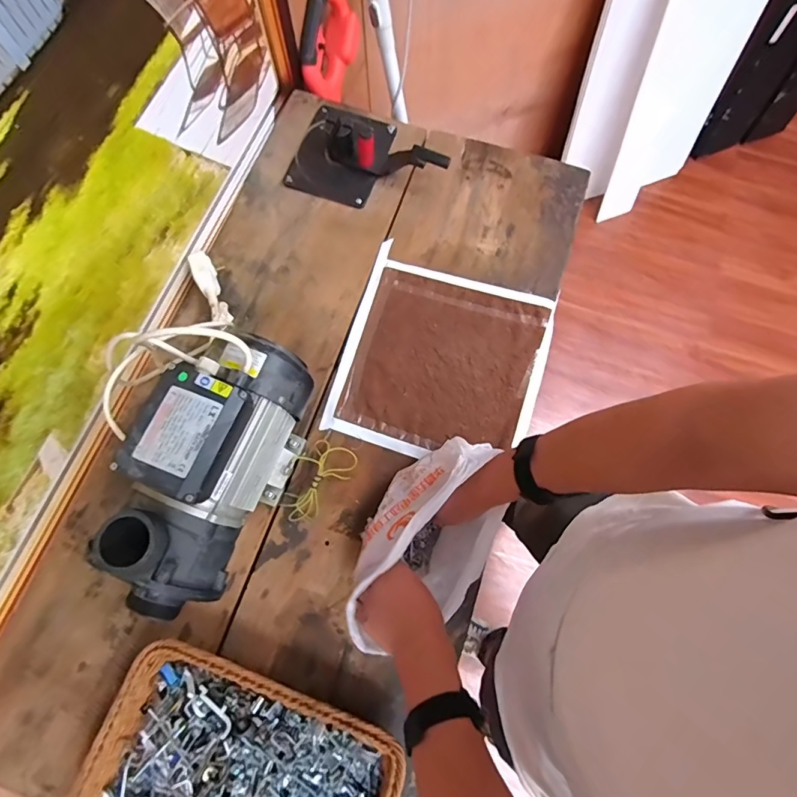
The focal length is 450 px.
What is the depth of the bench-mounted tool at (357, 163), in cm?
80.4
